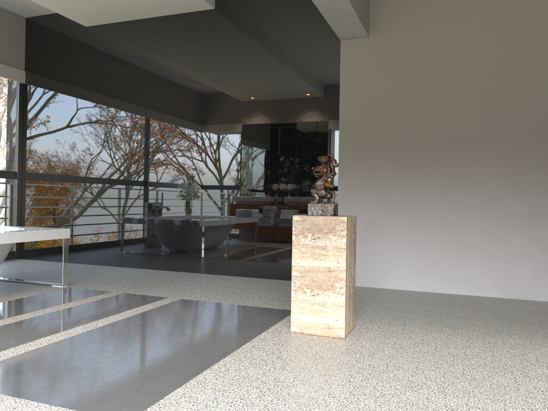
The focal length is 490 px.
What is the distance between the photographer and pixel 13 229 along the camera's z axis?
4273 millimetres

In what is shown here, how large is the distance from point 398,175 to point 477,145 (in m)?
0.71

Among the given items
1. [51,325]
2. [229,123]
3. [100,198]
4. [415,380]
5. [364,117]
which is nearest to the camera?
[415,380]

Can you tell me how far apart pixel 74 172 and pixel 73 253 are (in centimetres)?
95

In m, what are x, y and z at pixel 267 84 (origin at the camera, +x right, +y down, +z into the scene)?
(-0.07, -1.21, 4.85)

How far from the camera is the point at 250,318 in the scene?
127 inches

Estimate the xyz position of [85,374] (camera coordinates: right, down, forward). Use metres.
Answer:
(-0.83, 0.74, 2.16)

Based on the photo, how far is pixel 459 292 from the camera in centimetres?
422

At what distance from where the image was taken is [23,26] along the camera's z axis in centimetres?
596

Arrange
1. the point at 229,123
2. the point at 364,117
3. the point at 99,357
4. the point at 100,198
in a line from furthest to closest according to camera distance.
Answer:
1. the point at 100,198
2. the point at 229,123
3. the point at 364,117
4. the point at 99,357

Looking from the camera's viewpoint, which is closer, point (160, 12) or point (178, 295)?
point (178, 295)

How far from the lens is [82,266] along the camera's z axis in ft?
18.0

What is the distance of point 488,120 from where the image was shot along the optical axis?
13.6 feet

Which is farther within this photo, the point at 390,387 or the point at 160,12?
the point at 160,12

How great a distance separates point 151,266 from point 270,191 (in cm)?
162

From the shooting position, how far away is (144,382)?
2.07m

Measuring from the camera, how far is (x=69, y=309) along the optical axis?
133 inches

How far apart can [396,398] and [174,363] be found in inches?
40.4

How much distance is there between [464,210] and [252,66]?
246 centimetres

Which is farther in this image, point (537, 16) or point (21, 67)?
point (21, 67)

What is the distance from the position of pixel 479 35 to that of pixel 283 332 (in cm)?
307

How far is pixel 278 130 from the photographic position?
189 inches

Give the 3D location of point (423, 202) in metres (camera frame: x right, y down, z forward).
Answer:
(1.33, -0.03, 4.33)
